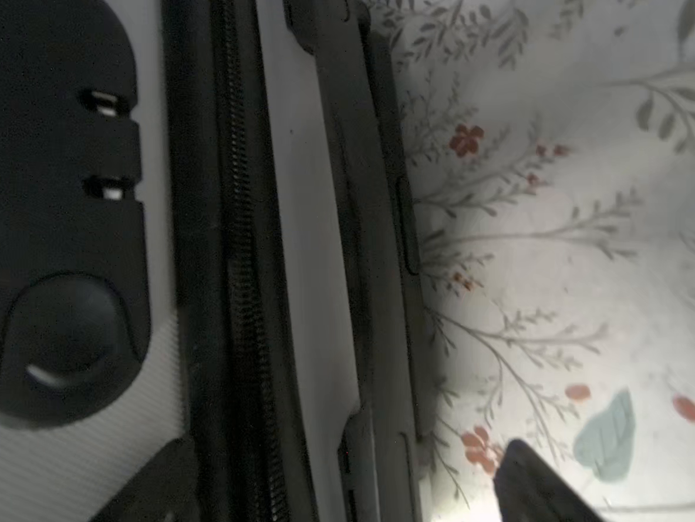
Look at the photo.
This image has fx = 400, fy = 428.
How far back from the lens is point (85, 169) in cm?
8.7

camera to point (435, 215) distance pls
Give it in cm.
18.5

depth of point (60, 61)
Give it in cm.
8.6

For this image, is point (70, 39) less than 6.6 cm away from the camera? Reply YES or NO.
NO.

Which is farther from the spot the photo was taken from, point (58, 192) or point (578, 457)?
point (578, 457)

